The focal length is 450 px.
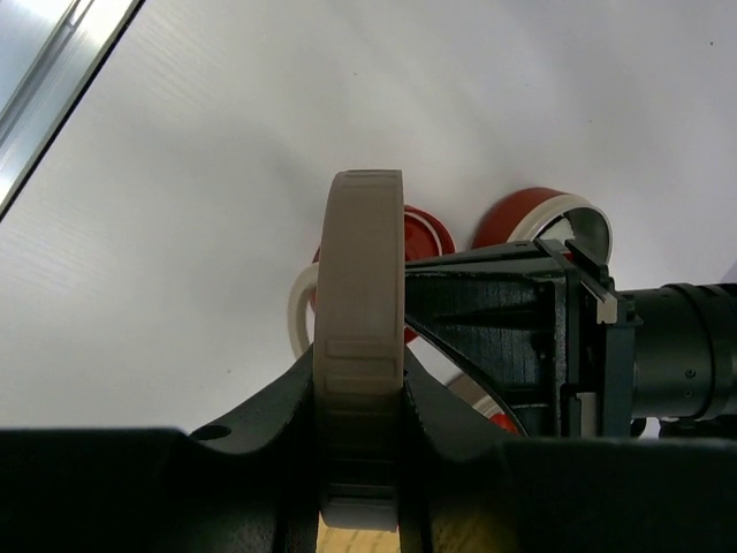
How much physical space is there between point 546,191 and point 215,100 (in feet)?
0.818

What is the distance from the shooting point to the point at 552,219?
1.114 feet

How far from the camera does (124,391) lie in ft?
0.956

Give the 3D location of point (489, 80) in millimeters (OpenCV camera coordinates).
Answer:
(87, -144, 323)

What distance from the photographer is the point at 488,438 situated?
7.2cm

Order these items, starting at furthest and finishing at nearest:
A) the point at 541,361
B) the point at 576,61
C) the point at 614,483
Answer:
the point at 576,61 > the point at 541,361 > the point at 614,483

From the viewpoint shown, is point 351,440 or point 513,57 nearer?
point 351,440

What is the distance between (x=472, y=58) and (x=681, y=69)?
243 millimetres

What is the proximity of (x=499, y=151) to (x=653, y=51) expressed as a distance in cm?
17.7

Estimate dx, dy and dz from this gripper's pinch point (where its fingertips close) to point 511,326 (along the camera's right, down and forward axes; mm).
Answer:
(61, -2, 32)

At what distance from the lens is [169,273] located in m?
0.274

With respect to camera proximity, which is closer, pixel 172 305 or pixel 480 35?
pixel 172 305

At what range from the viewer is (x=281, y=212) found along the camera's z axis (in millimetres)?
292

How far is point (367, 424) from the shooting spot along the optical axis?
0.102 metres

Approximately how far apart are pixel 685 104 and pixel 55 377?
57.4cm

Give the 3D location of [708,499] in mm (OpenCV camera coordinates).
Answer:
(24, 15, 31)

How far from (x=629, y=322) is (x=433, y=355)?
0.255 meters

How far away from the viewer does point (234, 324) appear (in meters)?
0.309

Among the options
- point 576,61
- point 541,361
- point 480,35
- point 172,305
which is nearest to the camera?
point 541,361

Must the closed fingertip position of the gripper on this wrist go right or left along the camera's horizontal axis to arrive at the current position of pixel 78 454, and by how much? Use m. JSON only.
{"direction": "left", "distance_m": 0.018}

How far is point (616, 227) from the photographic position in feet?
1.529

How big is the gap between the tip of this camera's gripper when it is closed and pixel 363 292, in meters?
0.046

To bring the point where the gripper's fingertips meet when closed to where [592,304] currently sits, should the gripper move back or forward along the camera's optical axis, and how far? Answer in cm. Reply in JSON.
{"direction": "forward", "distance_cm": 1.9}

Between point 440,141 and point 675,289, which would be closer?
point 675,289

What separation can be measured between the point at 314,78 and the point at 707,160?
46.7 centimetres

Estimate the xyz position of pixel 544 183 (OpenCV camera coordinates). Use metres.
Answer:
(0.153, -0.084, 0.390)

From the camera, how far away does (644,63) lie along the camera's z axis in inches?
15.24
